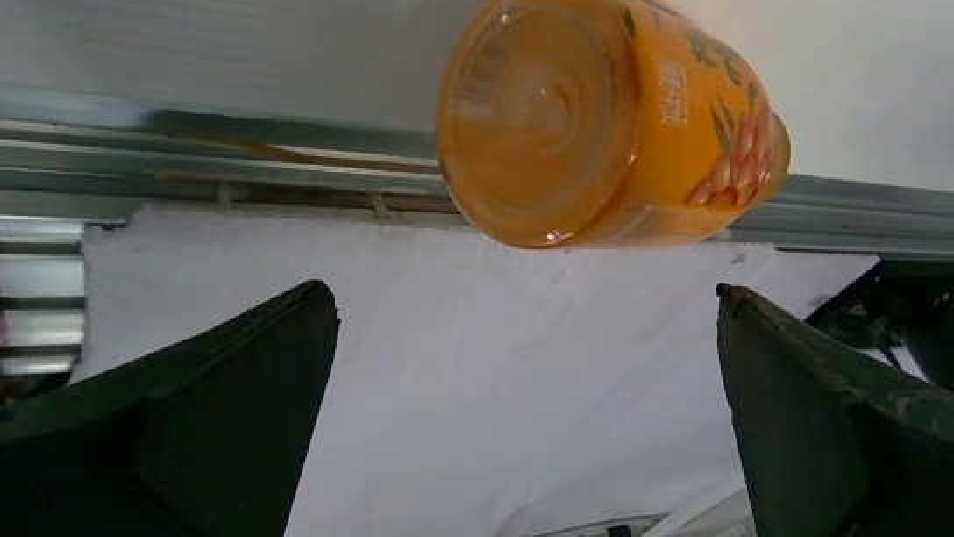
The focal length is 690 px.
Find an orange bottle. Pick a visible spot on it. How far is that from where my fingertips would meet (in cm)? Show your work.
Where the fingertips would meet: at (523, 298), depth ≈ 14.9 cm
Orange bottle: at (598, 121), depth ≈ 14.2 cm
Ahead = object depth - fingertip depth = 14.2 - 14.9 = -0.7 cm
Right of the fingertips ≈ 1.6 cm
Down from the fingertips ≈ -3.7 cm
Total distance = √(ahead² + right² + down²) = √((-0.7)² + 1.6² + (-3.7)²) = 4.1 cm
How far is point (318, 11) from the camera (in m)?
0.17
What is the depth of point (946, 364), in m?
0.43
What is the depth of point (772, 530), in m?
0.11
